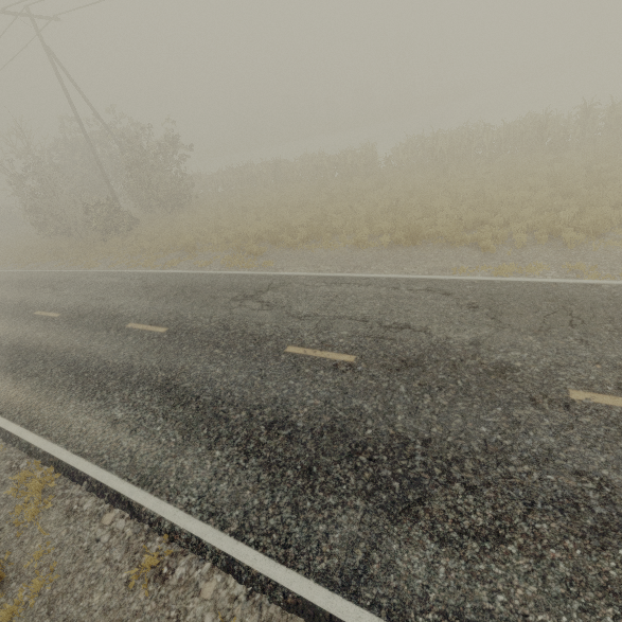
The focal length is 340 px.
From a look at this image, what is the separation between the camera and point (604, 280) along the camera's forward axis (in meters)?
7.09

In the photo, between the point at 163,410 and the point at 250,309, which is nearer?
the point at 163,410

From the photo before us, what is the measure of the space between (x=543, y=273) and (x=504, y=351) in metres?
3.43

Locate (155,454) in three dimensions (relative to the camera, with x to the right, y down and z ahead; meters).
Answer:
(-2.72, 2.51, 6.00)

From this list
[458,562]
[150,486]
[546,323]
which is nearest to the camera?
[458,562]

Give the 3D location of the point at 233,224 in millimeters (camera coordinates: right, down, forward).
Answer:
(-3989, -4505, 17791)

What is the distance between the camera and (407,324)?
7.23 m

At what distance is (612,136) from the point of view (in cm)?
1486

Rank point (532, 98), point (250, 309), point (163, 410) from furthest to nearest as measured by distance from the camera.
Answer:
1. point (532, 98)
2. point (250, 309)
3. point (163, 410)

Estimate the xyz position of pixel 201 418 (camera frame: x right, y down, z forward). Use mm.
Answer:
(-2042, 2012, 6409)

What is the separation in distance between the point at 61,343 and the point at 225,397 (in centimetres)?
702

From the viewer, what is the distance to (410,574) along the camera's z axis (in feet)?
11.9

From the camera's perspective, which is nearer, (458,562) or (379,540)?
(458,562)

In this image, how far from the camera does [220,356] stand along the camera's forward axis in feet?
25.9

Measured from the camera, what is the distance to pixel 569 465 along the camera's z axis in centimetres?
408

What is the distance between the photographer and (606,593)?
3.11 meters

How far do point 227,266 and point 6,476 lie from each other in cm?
871

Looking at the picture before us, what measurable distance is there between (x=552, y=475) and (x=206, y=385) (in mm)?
6041

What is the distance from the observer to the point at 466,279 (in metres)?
8.37

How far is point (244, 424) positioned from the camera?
601 cm

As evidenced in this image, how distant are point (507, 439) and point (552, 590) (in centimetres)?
169

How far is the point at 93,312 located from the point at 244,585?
1091 centimetres
